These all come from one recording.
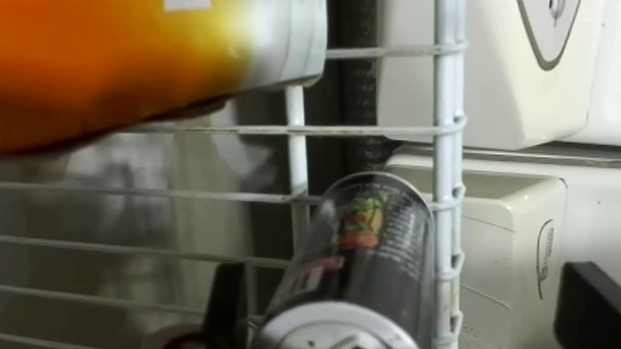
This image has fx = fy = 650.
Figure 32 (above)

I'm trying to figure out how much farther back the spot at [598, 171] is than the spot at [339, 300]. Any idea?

0.347m.

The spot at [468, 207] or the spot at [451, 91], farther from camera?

The spot at [468, 207].

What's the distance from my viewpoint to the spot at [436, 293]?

0.225m.

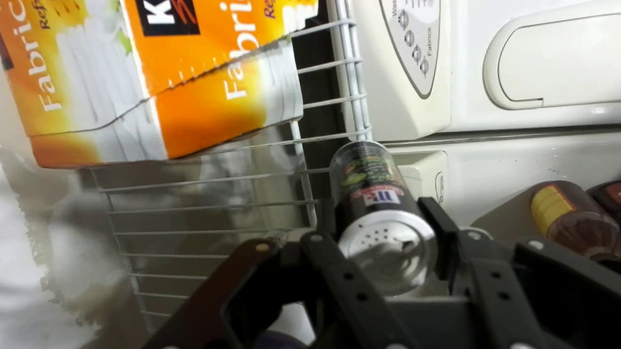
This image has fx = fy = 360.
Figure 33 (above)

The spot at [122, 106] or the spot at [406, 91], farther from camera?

The spot at [406, 91].

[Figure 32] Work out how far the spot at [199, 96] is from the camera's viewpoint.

0.143m.

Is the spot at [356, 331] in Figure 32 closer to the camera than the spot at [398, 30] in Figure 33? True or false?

True.

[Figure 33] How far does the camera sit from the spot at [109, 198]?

0.415m.

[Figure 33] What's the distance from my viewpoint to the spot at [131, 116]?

0.151m.

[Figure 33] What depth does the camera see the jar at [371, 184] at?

0.162m.

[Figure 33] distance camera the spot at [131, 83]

0.144m.

